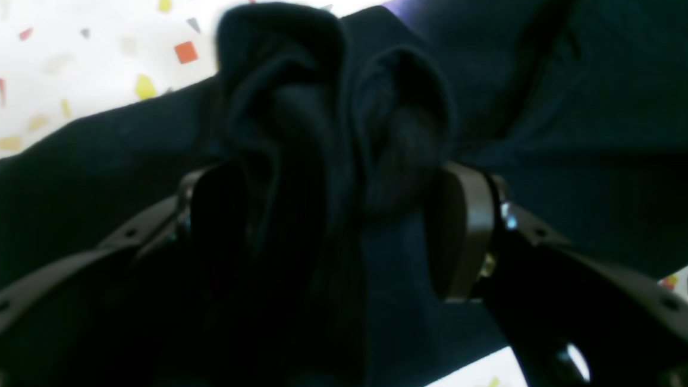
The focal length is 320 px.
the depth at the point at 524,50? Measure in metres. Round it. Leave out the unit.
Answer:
0.15
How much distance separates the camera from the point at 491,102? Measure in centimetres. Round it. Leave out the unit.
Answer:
15
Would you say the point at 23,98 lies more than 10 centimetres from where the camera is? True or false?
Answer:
true
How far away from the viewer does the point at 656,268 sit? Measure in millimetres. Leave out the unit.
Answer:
163
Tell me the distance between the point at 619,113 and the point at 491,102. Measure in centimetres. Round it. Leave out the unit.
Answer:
6
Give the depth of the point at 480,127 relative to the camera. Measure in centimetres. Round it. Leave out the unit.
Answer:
15
